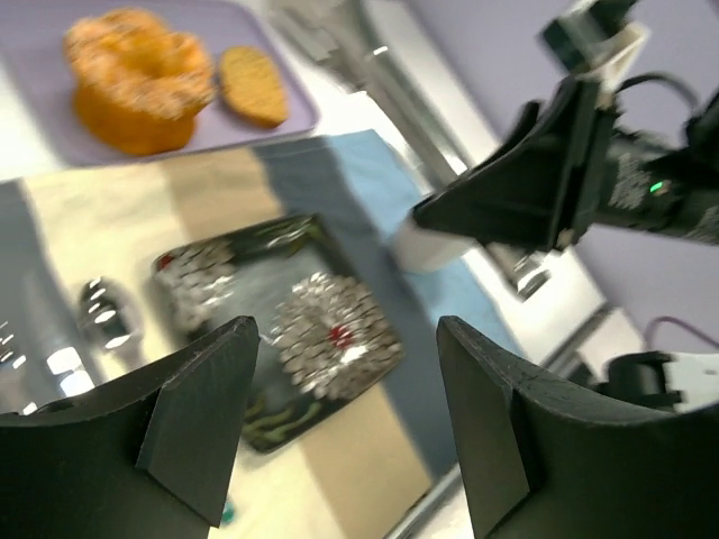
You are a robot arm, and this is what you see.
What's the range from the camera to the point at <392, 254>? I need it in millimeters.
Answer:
540 mm
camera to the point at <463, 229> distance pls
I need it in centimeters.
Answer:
27.6 cm
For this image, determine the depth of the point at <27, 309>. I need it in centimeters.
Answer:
32.2 cm
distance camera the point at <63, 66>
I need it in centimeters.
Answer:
42.6 cm
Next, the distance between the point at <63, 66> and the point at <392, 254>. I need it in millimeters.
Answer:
392 mm
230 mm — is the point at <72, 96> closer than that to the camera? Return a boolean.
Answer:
False
